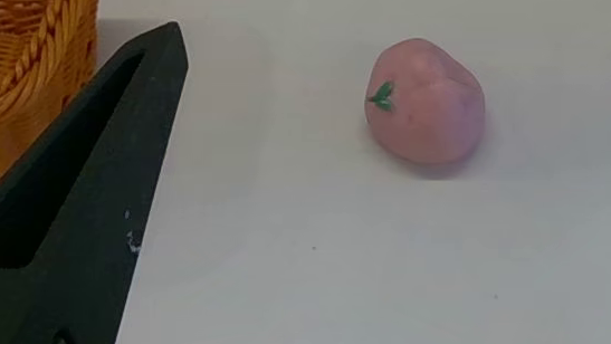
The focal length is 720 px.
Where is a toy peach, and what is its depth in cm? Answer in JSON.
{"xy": [422, 88], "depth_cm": 31.2}
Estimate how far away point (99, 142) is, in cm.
9.3
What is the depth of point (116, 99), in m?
0.102
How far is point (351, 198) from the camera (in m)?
0.327
